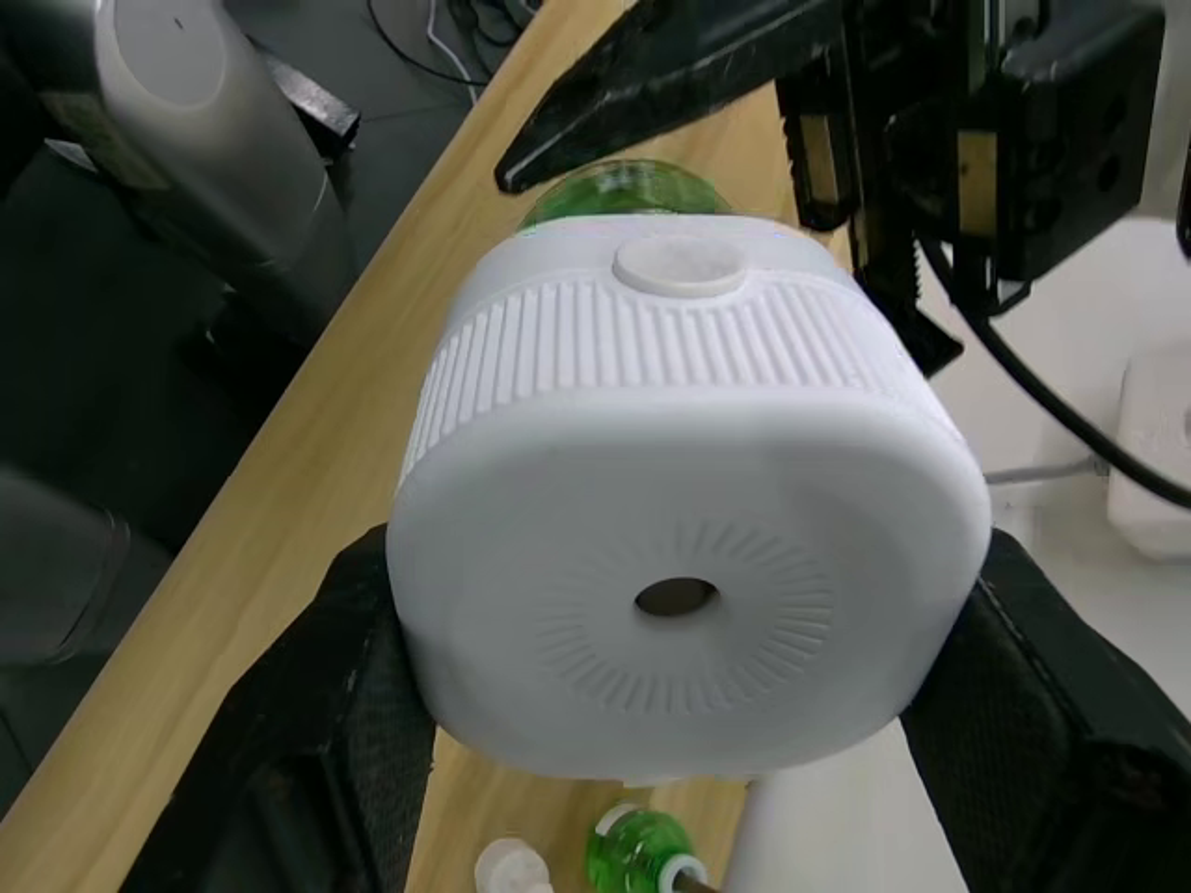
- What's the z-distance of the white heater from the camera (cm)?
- Approximately 7 cm
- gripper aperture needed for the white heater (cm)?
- Approximately 5 cm
